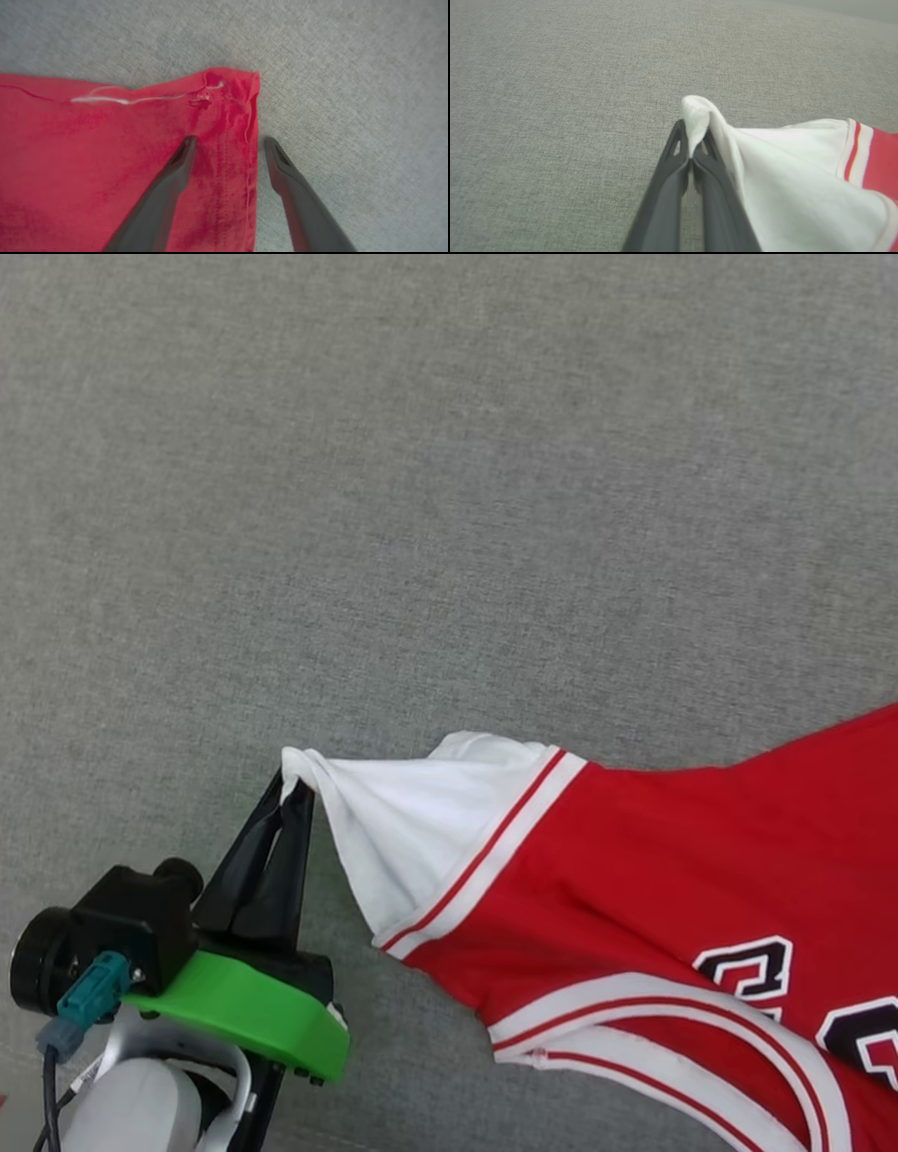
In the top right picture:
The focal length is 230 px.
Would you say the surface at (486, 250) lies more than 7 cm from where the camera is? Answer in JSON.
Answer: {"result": true}
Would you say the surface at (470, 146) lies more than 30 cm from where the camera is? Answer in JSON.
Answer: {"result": false}
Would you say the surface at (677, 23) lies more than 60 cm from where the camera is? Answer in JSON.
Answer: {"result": false}
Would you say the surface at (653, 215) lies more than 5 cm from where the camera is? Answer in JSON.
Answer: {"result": true}
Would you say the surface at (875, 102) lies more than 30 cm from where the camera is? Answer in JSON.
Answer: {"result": false}
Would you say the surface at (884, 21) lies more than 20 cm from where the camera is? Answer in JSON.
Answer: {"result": true}
